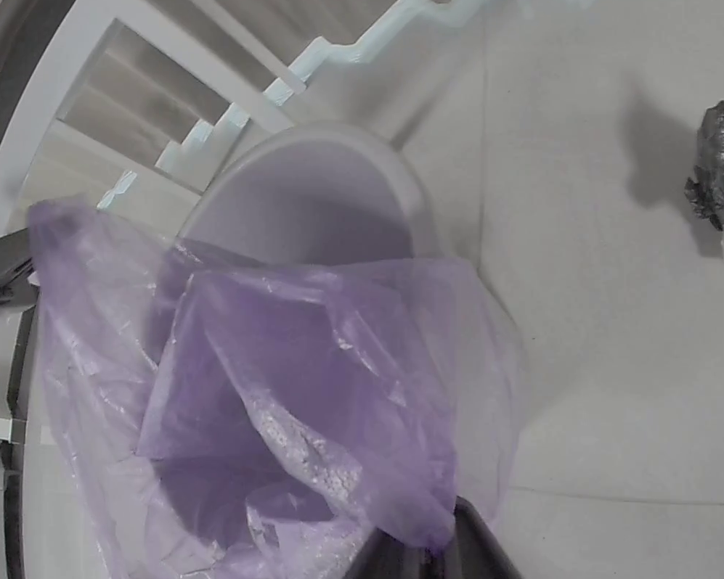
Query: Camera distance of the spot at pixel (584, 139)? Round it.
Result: 0.34 m
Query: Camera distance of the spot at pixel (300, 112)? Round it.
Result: 0.71 m
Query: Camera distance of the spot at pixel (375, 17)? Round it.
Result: 0.62 m
